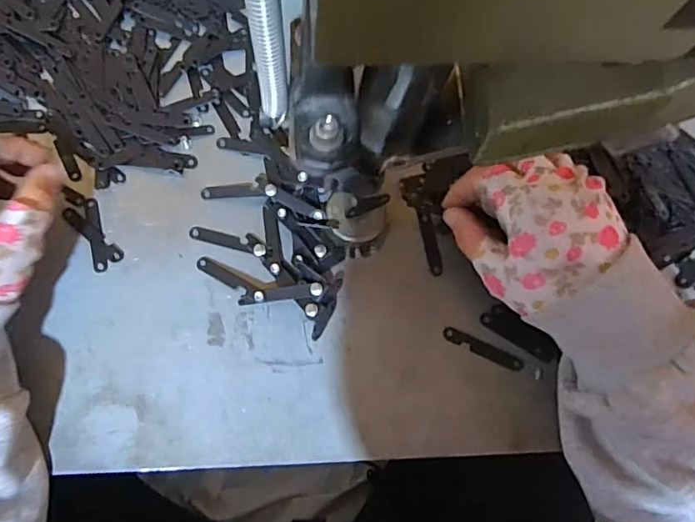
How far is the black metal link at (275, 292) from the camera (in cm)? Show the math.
Edge pixels: (238, 302), (323, 293)
True size ≈ 5.4 cm
Size in the image = √((323 - 238)² + (302 - 293)²) = 85 px
Focal length ≈ 540 px
Depth = focal length · true size / size in the image = 540 · 5.4 / 85 = 34.3 cm
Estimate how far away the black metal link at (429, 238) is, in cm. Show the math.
Edge pixels: (424, 207), (436, 277)
True size ≈ 4.8 cm
Size in the image = √((436 - 424)² + (277 - 207)²) = 71 px
Depth = focal length · true size / size in the image = 540 · 4.8 / 71 = 36.5 cm
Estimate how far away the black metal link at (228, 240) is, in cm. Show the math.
Edge pixels: (190, 229), (266, 250)
True size ≈ 5.3 cm
Size in the image = √((266 - 190)² + (250 - 229)²) = 79 px
Depth = focal length · true size / size in the image = 540 · 5.3 / 79 = 36.2 cm
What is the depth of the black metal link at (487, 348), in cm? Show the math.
Edge pixels: (442, 330), (524, 368)
True size ≈ 5.7 cm
Size in the image = √((524 - 442)² + (368 - 330)²) = 90 px
Depth = focal length · true size / size in the image = 540 · 5.7 / 90 = 34.2 cm
